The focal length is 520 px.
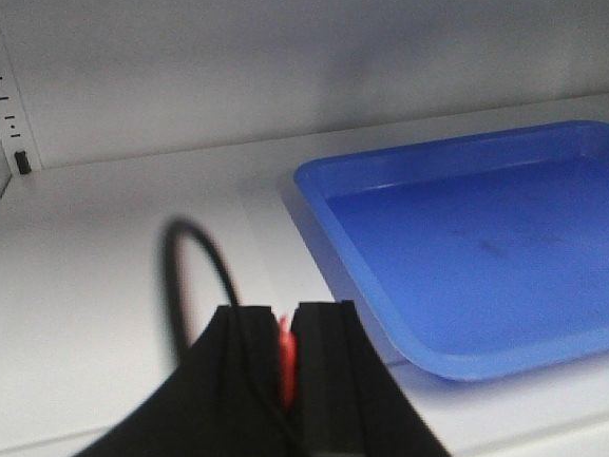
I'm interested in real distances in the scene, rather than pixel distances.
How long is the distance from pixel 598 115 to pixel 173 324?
0.556m

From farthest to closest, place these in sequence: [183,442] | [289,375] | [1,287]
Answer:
[1,287]
[289,375]
[183,442]

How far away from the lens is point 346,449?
70mm

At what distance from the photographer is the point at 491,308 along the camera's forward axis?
1.111 feet

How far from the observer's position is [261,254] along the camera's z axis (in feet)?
1.300

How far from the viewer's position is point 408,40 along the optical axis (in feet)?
1.936

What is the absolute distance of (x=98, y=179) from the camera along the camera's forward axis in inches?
20.33

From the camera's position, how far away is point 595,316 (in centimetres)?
33.3

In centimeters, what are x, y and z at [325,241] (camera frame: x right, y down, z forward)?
(1.7, 1.0, 41.1)

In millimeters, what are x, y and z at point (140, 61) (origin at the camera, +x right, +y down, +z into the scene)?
(-166, -169, 518)

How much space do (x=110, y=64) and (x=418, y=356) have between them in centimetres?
41.7

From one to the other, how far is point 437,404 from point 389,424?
225 mm

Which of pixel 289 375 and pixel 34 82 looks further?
pixel 34 82

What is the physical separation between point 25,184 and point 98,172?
2.72 inches

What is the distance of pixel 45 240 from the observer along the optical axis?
42.2 cm

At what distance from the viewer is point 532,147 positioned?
0.514 metres

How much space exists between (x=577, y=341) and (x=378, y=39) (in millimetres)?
408

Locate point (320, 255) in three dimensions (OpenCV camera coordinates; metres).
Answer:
(0.012, 0.021, 0.394)

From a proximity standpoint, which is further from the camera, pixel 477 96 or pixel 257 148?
pixel 477 96

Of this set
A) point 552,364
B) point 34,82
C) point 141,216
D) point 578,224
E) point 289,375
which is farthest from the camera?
point 34,82

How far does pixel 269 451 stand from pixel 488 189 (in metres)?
0.440

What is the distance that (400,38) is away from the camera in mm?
586

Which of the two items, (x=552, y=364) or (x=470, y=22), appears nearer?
(x=552, y=364)
